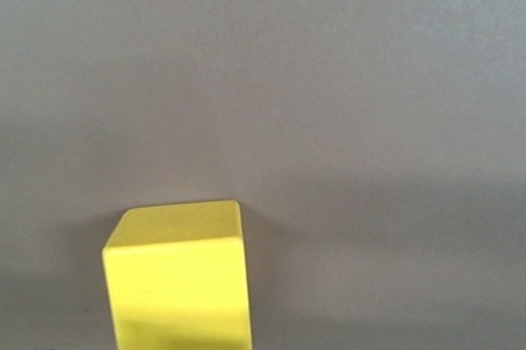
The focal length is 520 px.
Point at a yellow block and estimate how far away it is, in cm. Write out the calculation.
Position in the image: (180, 283)
Edge pixels: (108, 292), (247, 280)
Apparent span = √((247 − 108)² + (292 − 280)²) = 140 px
Real span ≈ 5.0 cm
Depth = focal length × real span ÷ apparent span = 520 × 5.0 ÷ 140 = 18.6 cm
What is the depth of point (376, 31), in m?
0.21
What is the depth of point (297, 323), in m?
0.25
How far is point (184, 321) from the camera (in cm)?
19.1
